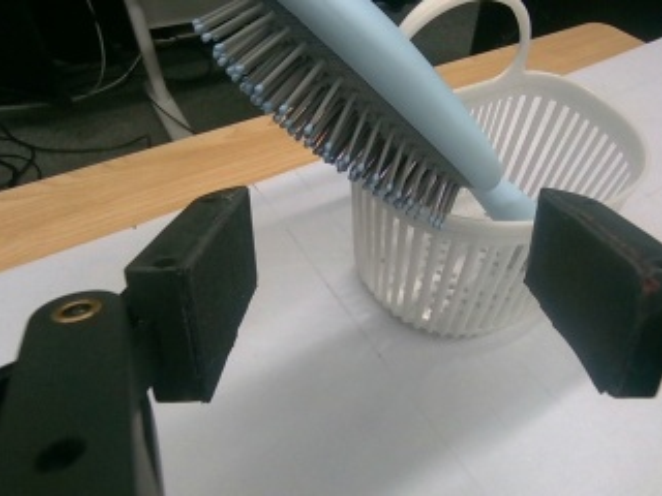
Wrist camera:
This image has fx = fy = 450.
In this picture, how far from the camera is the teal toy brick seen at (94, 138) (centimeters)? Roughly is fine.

There isn't a teal toy brick in this view.

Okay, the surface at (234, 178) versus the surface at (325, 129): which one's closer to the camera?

The surface at (325, 129).

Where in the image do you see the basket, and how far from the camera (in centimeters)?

(480, 263), 18 centimetres

